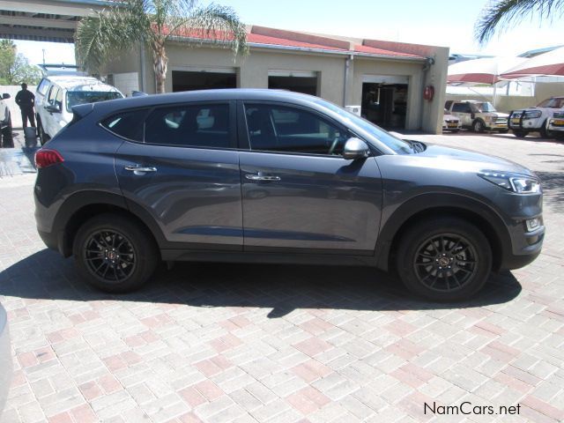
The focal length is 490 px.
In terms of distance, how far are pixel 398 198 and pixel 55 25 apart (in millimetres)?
19666

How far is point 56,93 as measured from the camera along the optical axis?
12.1 meters

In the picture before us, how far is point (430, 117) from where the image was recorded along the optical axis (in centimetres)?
2261

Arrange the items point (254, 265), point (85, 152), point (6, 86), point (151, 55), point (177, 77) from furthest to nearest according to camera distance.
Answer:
point (6, 86) > point (177, 77) > point (151, 55) > point (254, 265) > point (85, 152)

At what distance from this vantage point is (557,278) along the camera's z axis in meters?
4.74

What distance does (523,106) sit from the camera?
1240 inches

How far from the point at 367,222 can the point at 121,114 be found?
2.36m

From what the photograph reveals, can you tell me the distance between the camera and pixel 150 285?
15.2 feet

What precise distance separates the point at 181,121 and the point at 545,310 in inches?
136

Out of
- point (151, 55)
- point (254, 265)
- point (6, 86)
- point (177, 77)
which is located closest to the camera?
point (254, 265)

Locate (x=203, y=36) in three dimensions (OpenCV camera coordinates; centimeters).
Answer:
(-235, -521, 1458)

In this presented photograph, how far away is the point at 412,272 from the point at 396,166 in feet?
2.97

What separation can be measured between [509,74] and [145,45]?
23281 millimetres

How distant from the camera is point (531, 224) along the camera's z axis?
4.05 meters

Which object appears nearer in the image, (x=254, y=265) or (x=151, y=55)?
(x=254, y=265)

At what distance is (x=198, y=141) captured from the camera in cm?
419

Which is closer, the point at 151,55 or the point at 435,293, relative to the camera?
the point at 435,293

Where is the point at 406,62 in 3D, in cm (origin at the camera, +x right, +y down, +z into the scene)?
(558, -668, 2189)

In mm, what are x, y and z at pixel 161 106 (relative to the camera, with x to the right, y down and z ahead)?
(-1056, -924, 4293)

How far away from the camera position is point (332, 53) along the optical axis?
63.6 ft

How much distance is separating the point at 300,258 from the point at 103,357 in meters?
1.71

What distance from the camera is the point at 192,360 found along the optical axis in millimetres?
3307

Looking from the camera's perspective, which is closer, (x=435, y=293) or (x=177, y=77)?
(x=435, y=293)
